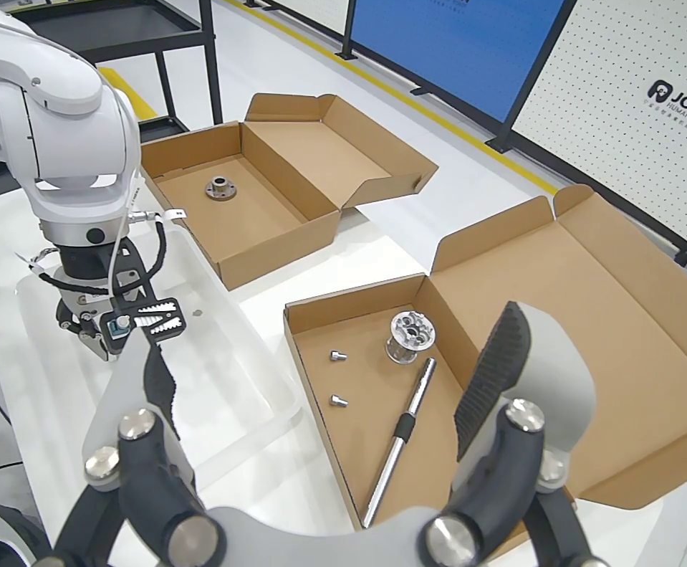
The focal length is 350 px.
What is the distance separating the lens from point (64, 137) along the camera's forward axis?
257mm

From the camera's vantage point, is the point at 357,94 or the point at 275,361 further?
the point at 357,94

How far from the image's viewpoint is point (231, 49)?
2290 mm

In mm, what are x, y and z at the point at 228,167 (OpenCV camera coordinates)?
(-227, -221, 667)

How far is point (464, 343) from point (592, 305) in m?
0.168

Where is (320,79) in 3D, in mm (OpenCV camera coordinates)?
(-153, -1292, 2178)

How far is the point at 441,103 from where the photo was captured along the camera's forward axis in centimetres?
223.5

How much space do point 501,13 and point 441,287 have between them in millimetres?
1939

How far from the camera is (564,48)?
61.86 inches

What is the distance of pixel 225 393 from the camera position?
40.6 centimetres

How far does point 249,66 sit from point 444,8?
3.931 ft

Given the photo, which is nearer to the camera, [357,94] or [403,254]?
[403,254]

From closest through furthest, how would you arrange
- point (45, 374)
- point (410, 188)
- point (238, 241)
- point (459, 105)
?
point (45, 374) → point (238, 241) → point (410, 188) → point (459, 105)

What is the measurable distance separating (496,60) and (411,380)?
6.611ft

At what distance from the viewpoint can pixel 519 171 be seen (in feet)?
6.154

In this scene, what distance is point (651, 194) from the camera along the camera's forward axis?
1597mm

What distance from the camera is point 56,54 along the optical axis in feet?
0.796

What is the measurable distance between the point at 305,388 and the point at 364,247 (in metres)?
0.274

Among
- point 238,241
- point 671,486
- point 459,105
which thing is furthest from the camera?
point 459,105

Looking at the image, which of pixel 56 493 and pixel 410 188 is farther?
pixel 410 188

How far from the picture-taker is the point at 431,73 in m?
2.060

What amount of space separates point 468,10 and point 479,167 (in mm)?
844

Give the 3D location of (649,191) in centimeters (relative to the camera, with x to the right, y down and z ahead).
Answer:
(147.9, -44.0, 160.0)
